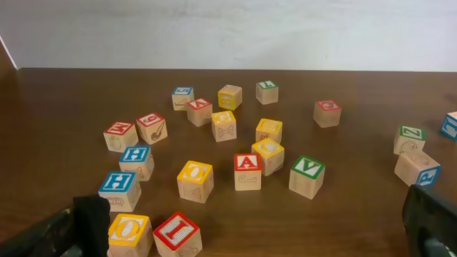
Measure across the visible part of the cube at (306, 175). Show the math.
Real size ≈ 4.2 cm
Endpoints: (298, 193), (315, 160)
Size in pixels = √((315 − 298)² + (193 − 160)²) = 37 px
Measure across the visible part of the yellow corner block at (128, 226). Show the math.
Real size ≈ 2.8 cm
Endpoints: (127, 245), (129, 214)
Size in pixels = √((129 − 127)² + (245 − 214)²) = 31 px
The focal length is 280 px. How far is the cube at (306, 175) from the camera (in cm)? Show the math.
Depth = focal length × real size / size in pixels = 280 × 4.2 / 37 = 31.8 cm
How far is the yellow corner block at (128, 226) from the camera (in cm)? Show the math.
Depth = focal length × real size / size in pixels = 280 × 2.8 / 31 = 25.3 cm
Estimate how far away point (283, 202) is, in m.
0.309
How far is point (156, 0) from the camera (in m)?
0.553
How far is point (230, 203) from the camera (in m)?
0.308
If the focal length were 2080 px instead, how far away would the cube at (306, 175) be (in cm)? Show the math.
Depth = focal length × real size / size in pixels = 2080 × 4.2 / 37 = 236.1 cm
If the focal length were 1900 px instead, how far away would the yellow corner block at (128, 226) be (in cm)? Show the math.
Depth = focal length × real size / size in pixels = 1900 × 2.8 / 31 = 171.6 cm
